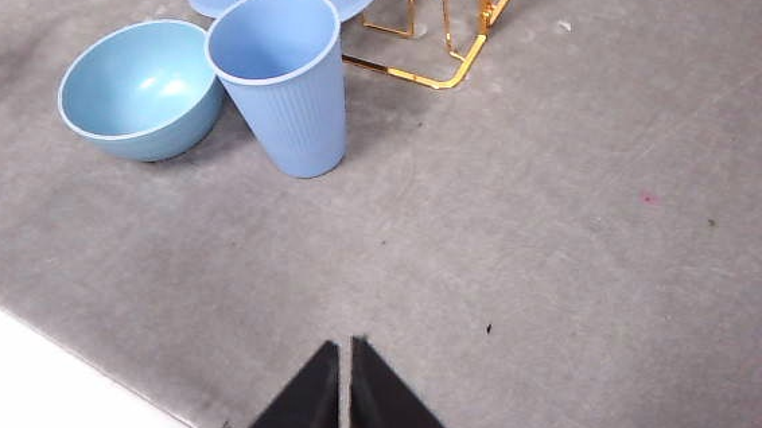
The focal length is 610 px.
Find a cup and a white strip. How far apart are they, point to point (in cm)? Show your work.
Cup: at (284, 80), depth ~ 33.5 cm
White strip: at (23, 420), depth ~ 36.7 cm
Difference across the image ~ 25.5 cm
Depth difference = 36.7 - 33.5 = 3.2 cm
Total distance = sqrt(difference across the image**2 + depth difference**2) = sqrt(25.5**2 + 3.2**2) = 25.7 cm
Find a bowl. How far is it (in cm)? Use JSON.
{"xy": [140, 89], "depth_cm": 48.8}
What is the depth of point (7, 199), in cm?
47.1
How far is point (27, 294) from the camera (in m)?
0.417
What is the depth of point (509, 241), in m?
0.378
